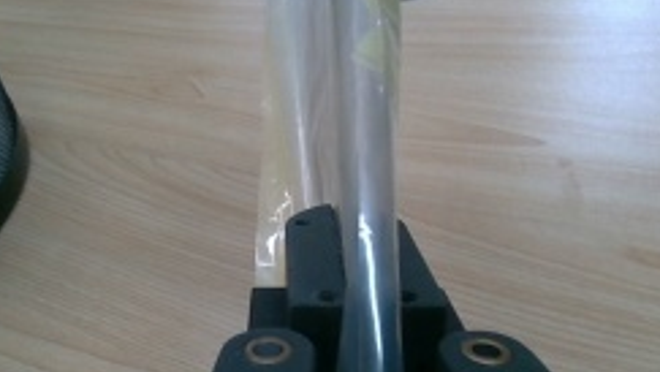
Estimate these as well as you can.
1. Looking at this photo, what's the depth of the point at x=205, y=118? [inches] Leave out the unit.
11.9
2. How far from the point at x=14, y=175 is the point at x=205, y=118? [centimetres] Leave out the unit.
9.5
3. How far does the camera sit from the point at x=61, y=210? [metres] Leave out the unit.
0.265
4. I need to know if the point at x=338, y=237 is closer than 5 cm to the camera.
no
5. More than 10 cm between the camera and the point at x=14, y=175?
yes
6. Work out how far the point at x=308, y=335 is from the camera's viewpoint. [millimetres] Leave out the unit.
80
